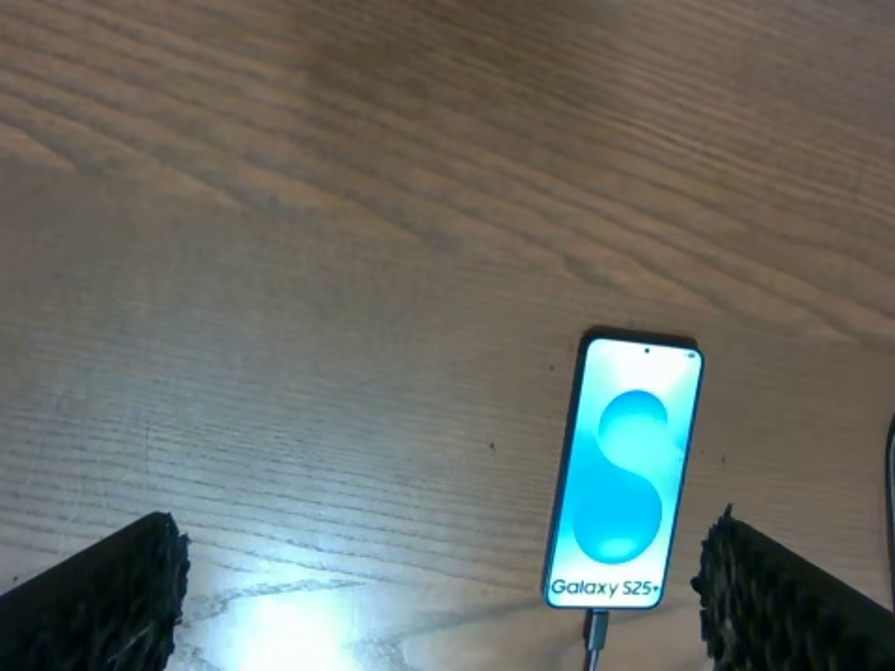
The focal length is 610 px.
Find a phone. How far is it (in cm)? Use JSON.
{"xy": [636, 384], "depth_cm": 33.6}
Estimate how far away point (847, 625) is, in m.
0.062
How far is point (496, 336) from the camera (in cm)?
32.3
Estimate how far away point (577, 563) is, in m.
0.341
